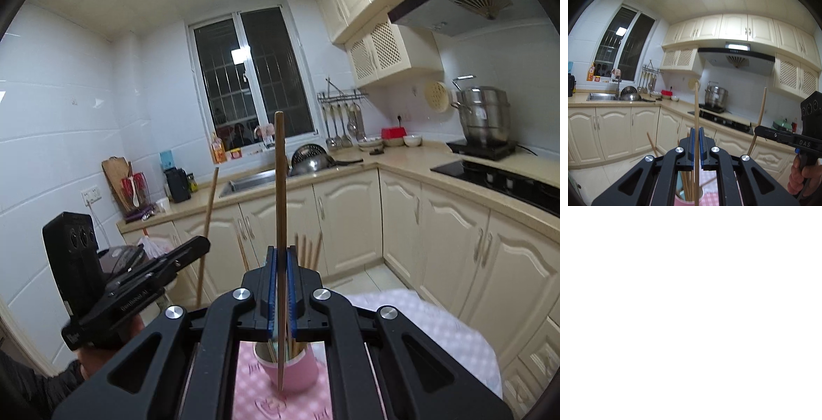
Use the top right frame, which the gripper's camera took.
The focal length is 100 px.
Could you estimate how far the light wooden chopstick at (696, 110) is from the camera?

The depth is 14.7 cm.

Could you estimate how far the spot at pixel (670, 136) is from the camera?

The depth is 118.8 cm.

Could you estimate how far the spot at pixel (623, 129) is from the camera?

The depth is 85.0 cm.

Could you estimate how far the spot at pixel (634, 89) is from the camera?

The depth is 118.1 cm.

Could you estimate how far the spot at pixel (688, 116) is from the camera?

The depth is 103.2 cm.

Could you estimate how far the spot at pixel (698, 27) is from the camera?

The depth is 112.2 cm.

